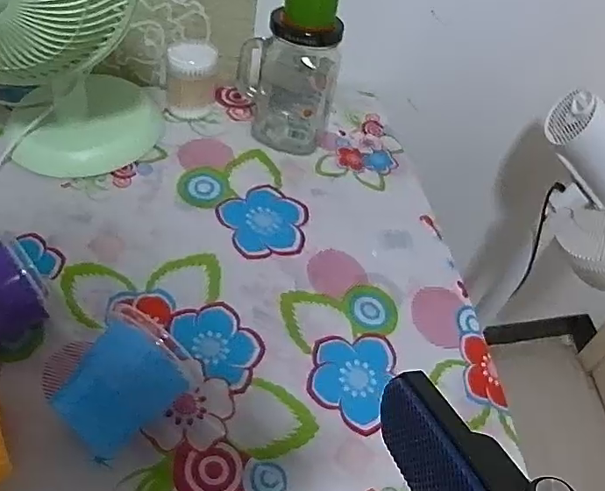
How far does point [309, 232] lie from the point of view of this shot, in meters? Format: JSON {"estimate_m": 0.495}
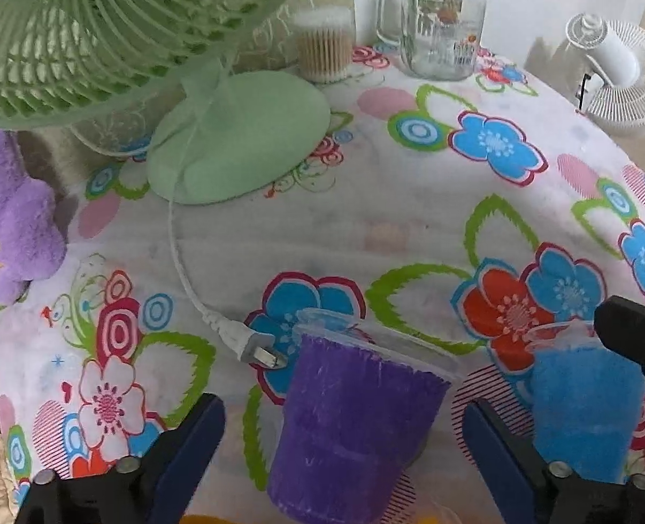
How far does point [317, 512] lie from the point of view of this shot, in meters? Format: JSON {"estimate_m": 0.093}
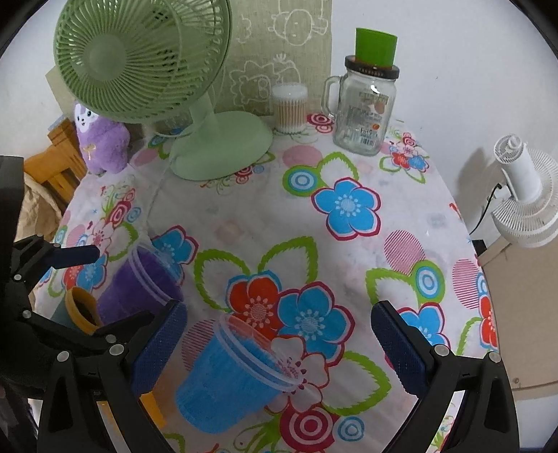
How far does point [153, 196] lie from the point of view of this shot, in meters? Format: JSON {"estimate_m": 0.290}
